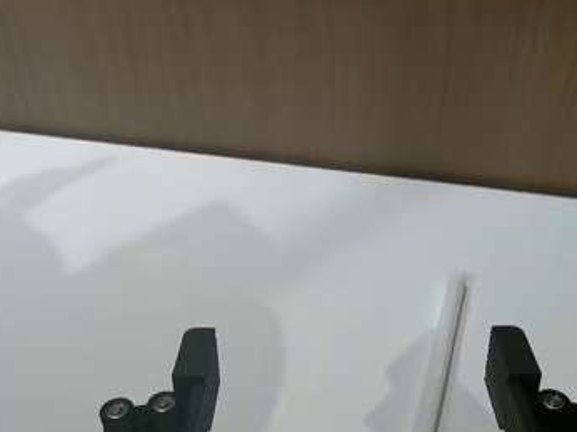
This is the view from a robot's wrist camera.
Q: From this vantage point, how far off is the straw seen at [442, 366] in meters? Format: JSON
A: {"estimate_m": 0.259}
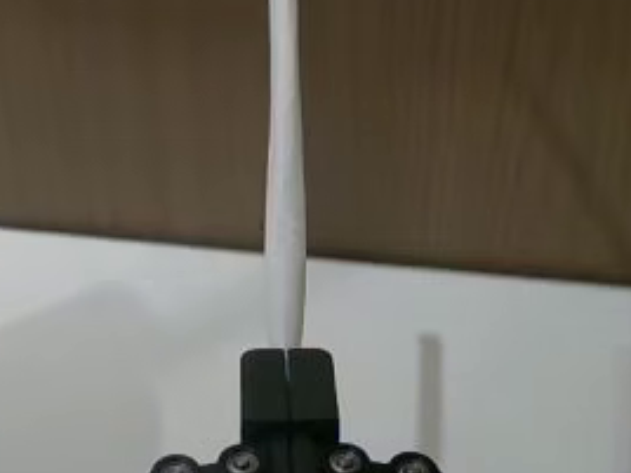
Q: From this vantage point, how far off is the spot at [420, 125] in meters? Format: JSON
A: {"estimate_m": 0.395}
